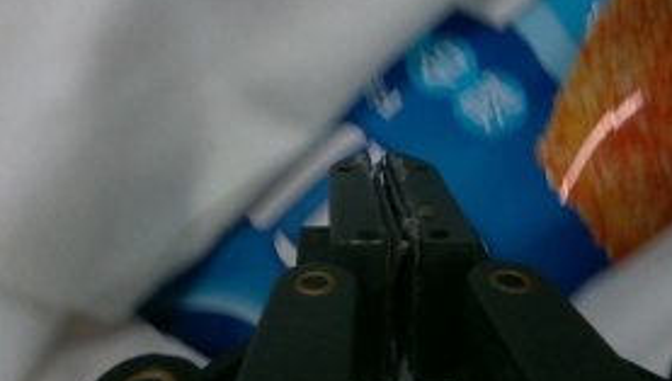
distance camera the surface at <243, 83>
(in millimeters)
122
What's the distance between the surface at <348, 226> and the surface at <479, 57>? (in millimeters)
68
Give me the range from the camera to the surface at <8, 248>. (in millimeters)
109
